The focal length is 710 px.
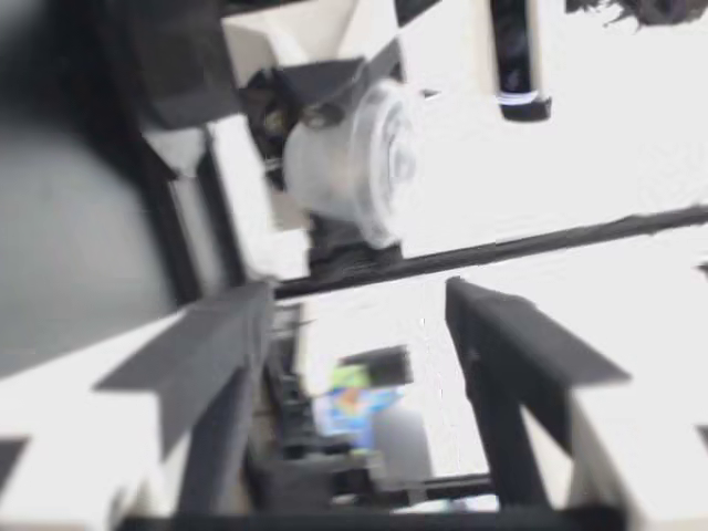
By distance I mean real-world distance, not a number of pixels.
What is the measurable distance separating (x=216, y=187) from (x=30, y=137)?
378mm

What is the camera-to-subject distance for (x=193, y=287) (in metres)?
0.628

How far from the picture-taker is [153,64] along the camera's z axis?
20.97 inches

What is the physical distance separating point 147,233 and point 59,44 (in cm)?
15.6

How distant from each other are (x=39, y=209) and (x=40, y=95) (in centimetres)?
7.5

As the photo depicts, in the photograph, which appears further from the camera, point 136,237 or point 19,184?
point 136,237

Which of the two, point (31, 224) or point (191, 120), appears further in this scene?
point (191, 120)

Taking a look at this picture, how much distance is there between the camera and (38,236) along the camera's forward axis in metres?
0.392

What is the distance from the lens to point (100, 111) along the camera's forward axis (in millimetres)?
507

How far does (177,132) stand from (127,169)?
0.080m

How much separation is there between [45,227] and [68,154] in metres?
0.066

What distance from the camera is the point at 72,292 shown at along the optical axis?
0.418 meters

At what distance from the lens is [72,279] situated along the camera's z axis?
0.420m

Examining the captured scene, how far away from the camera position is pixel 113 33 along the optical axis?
509 mm

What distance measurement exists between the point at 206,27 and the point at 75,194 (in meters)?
0.168

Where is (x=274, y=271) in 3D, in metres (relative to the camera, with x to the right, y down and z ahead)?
(-0.125, 0.012, 0.872)

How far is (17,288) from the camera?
0.362 meters

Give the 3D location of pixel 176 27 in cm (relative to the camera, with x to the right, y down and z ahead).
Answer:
(-14.8, -17.5, 52.4)

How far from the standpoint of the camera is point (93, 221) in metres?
0.463

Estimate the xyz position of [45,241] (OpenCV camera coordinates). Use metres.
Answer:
(-0.186, -0.011, 0.397)

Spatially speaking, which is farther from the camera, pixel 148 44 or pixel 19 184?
pixel 148 44
